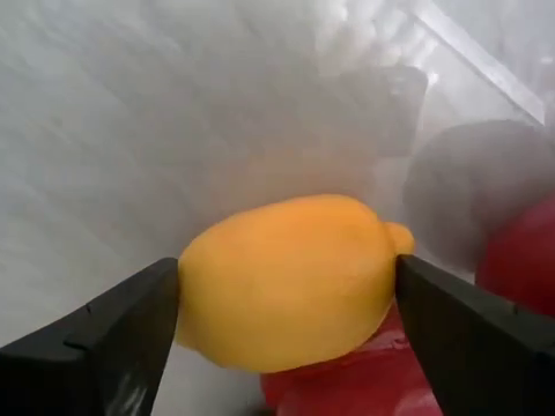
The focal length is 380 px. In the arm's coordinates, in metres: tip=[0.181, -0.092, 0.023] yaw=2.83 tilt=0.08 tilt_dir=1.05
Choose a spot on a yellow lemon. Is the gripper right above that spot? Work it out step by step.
Yellow lemon: pixel (285, 281)
Spot straight below the gripper: (289, 276)
Offset right in the picture ≈ -0.003 m
Offset up in the picture ≈ 0.005 m
Picture right, in the arm's axes = (cos(yaw), sin(yaw)) = (cos(2.83), sin(2.83)) = (-0.952, 0.307)
Picture up, in the arm's axes = (-sin(yaw), cos(yaw)) = (-0.307, -0.952)
Move = offset right × picture right + offset up × picture up = -0.003 × (-0.952, 0.307) + 0.005 × (-0.307, -0.952) = (0.001, -0.006) m
Target = tip + move = (0.181, -0.092) + (0.001, -0.006) = (0.182, -0.098) m
Length of the move = √(0.001² + (-0.006)²) = 0.006 m
Lined up (within 0.02 m)? 0.006 < 0.02, so yes
